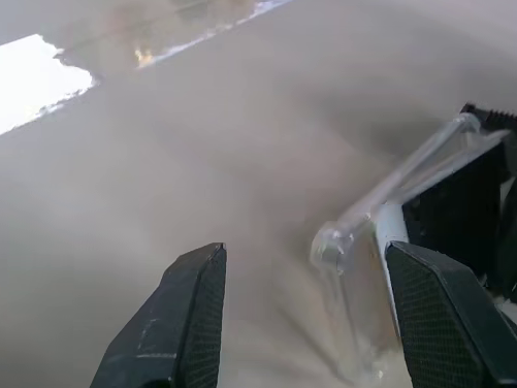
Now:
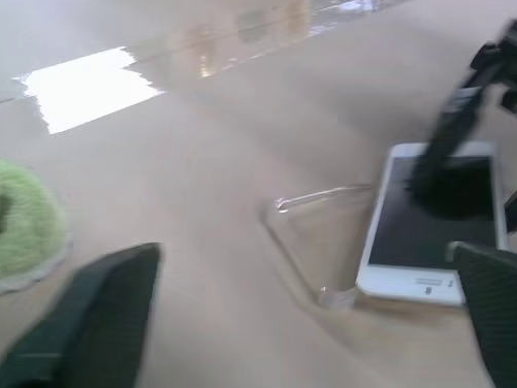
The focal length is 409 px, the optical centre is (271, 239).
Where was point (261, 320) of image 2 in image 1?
hidden
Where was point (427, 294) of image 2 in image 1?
moved
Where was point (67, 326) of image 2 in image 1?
on the gripper
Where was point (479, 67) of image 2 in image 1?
moved
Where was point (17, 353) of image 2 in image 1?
on the gripper
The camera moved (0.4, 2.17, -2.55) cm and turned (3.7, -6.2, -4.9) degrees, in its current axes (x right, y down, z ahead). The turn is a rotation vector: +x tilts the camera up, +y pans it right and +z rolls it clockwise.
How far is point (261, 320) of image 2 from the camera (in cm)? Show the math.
Same point in image 1: hidden, so can't triangulate
Depth by eye ≈ 16.7 cm
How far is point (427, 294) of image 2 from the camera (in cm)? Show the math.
Same point in image 1: it moved, so can't triangulate
Depth by eye ≈ 16.7 cm
